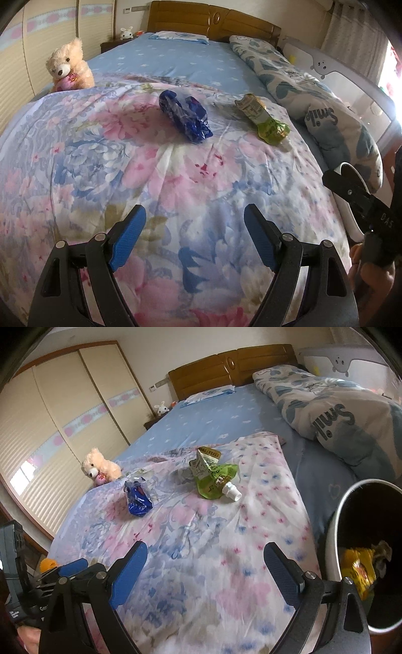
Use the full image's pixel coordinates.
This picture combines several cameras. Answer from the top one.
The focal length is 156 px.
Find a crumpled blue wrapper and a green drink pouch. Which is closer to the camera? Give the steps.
Crumpled blue wrapper: at (184, 117), depth ≈ 20.7 cm
Green drink pouch: at (263, 118), depth ≈ 26.4 cm
Comparison: 20.7 < 26.4
Closer: crumpled blue wrapper
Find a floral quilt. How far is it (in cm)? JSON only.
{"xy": [156, 181], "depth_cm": 17.9}
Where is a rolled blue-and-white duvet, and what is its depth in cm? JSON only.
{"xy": [313, 95], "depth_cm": 39.5}
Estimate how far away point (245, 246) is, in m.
0.144
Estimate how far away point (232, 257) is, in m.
0.135
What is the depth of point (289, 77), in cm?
73.8
